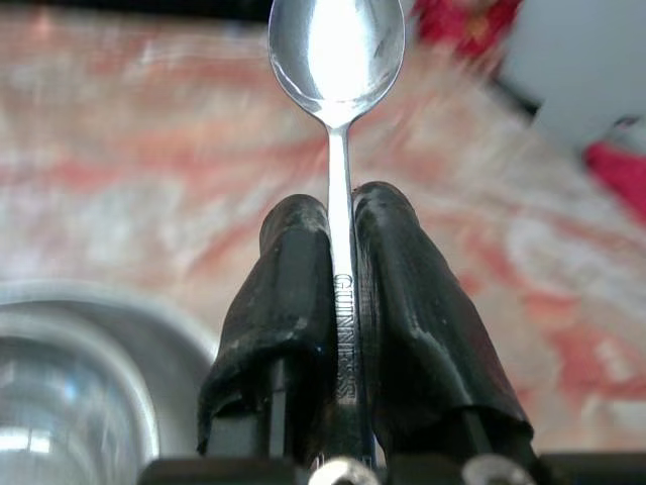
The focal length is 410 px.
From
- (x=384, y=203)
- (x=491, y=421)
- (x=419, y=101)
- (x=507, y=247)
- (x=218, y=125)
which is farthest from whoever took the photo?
(x=419, y=101)

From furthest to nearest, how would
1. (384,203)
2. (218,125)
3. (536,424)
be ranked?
(218,125) → (536,424) → (384,203)

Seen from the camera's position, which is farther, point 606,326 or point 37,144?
point 37,144

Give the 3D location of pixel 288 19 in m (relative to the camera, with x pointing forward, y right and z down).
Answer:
(0.125, -0.010, -0.067)

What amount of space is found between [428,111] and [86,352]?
481 millimetres

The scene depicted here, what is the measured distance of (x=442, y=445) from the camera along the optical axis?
66mm

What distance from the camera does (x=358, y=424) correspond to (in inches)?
2.63

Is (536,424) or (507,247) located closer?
(536,424)

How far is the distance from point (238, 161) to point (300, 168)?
0.186 feet

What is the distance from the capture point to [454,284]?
0.067 meters

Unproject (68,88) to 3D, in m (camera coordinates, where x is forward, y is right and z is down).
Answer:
(0.468, -0.292, -0.172)

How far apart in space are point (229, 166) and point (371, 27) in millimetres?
260

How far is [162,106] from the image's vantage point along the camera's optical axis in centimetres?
45.1

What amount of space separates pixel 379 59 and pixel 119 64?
553 millimetres

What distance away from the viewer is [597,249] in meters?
0.321

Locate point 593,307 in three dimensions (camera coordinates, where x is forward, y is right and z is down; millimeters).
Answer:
(269, 181, 47)

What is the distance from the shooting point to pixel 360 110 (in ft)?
0.395

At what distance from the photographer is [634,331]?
0.839 feet

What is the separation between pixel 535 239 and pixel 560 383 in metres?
0.133

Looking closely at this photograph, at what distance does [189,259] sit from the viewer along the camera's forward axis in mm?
265

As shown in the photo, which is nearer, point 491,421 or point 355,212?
point 491,421

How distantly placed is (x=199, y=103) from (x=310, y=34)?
381 mm

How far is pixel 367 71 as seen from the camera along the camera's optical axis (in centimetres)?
12.1
